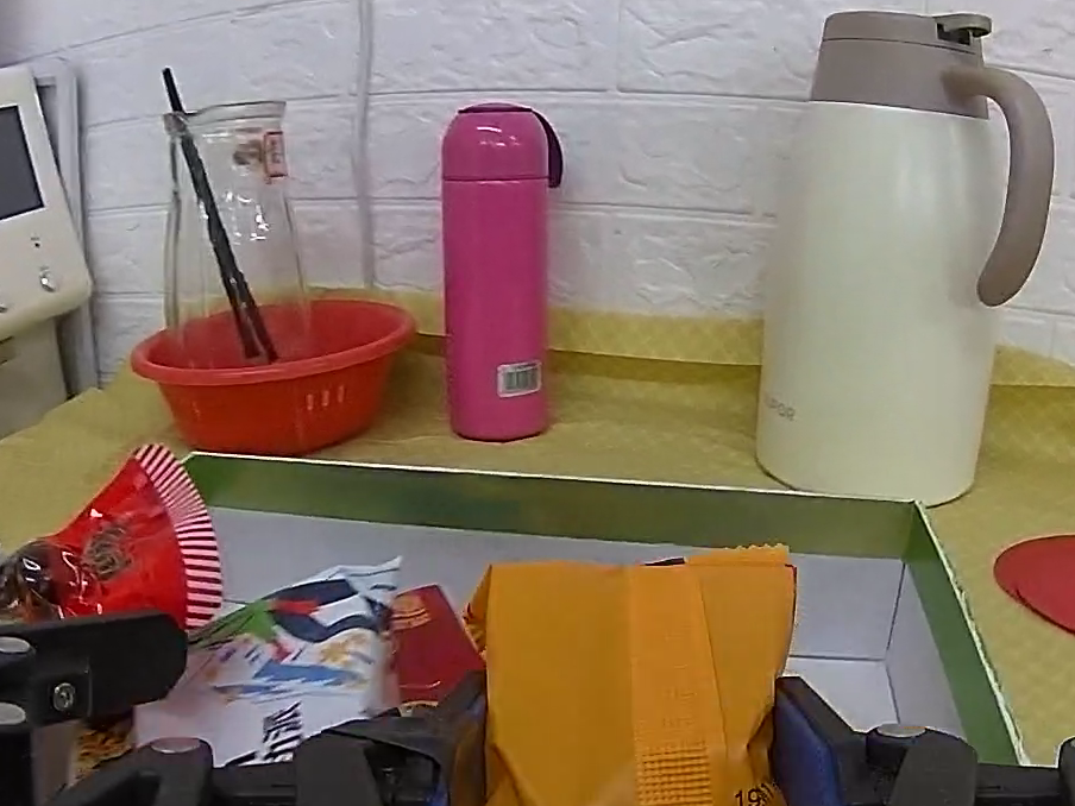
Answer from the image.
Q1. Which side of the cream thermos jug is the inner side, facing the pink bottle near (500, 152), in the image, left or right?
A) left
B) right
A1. A

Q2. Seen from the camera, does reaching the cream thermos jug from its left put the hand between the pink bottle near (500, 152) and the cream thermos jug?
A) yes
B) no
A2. A

